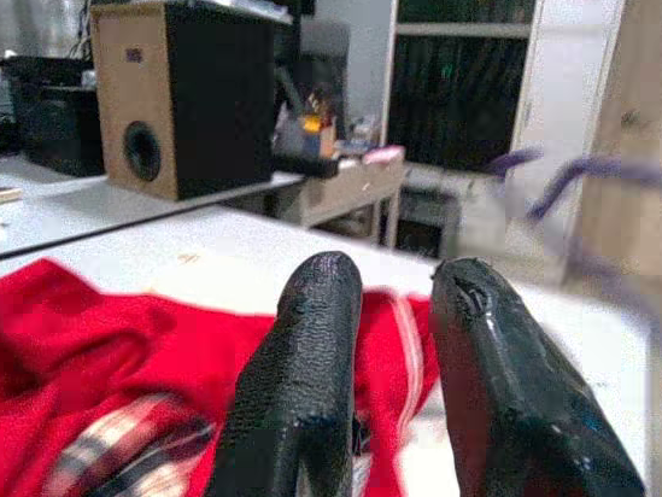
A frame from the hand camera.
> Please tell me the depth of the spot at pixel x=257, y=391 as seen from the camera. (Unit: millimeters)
63mm
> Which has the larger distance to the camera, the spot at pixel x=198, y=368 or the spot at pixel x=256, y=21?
The spot at pixel x=256, y=21
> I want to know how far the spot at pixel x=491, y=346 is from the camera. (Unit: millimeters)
67mm
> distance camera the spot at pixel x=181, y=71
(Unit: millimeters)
855mm
